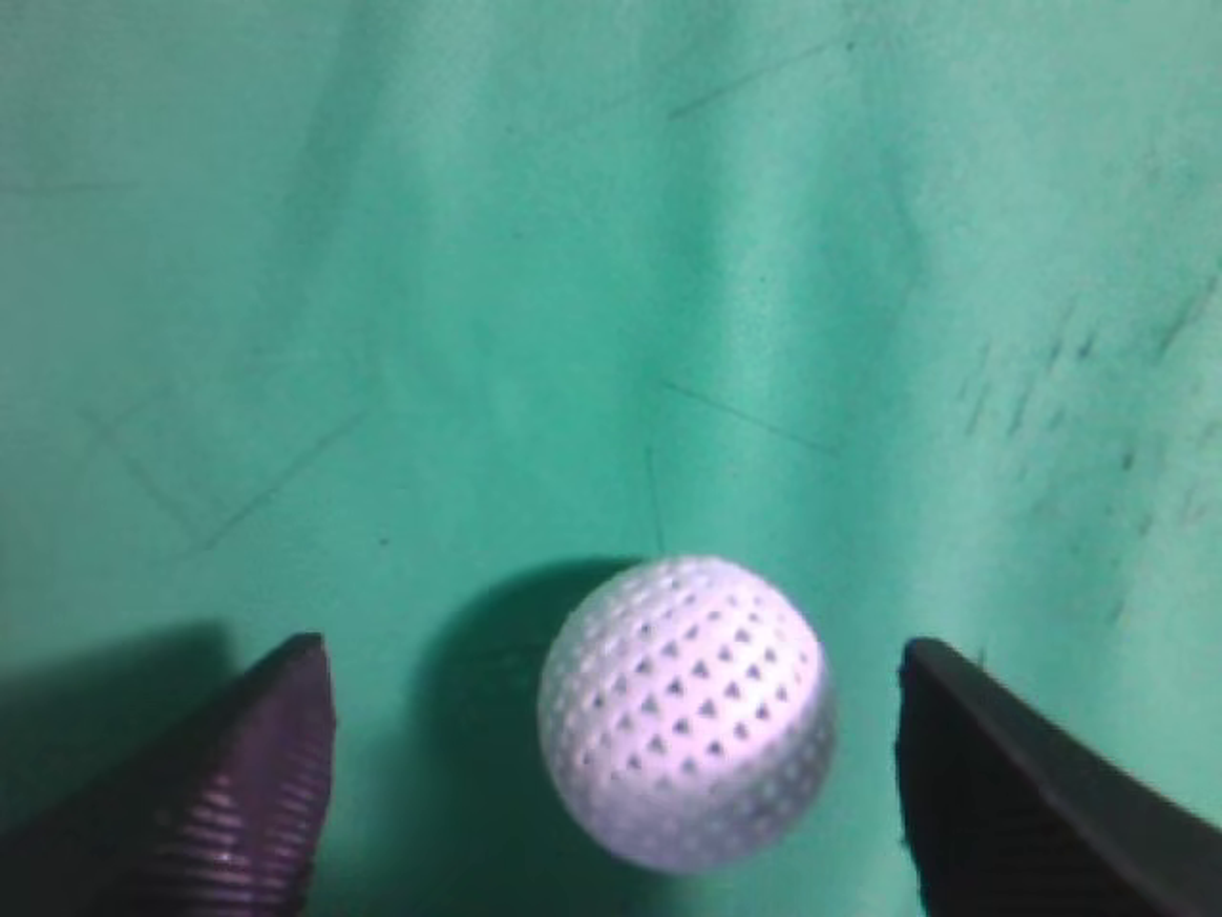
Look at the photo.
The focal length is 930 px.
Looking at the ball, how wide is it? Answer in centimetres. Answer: ~3.8 cm
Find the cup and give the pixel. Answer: No cup visible
